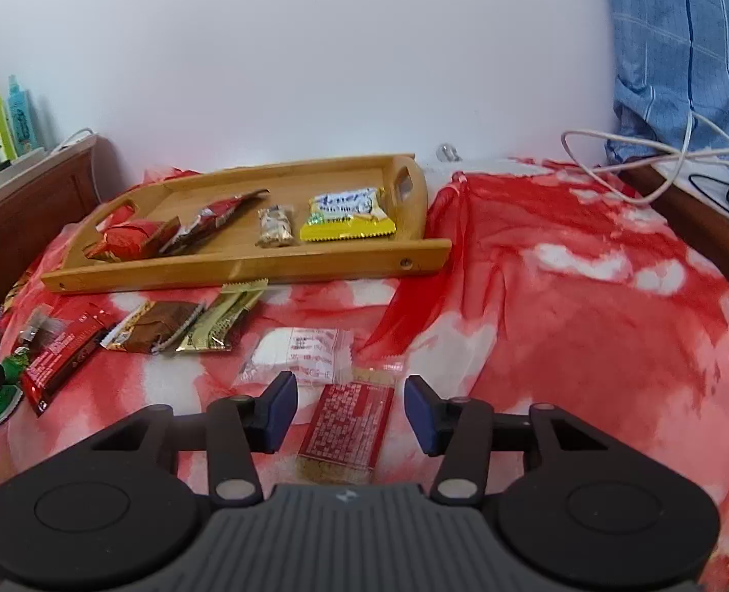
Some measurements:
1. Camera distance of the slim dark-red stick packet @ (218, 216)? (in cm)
Roughly 34.7 centimeters
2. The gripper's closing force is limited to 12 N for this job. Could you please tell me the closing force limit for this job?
12 N
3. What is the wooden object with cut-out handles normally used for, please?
Carrying and serving food or drinks
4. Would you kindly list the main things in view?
Wooden tray, wrapped packets, red and white cloth, white cable, blue fabric, black gripper
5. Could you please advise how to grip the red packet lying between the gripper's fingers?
Close the fingers gently on its sides so the contents aren't crushed.
